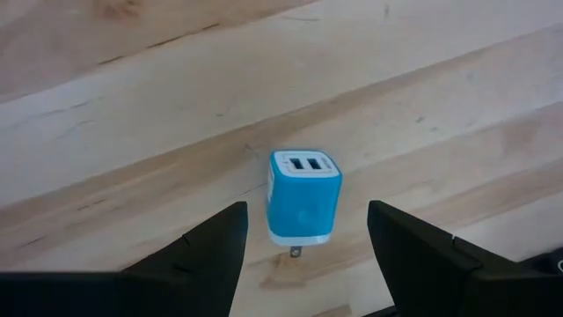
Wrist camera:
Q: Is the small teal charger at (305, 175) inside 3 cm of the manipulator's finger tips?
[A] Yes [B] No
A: [A]
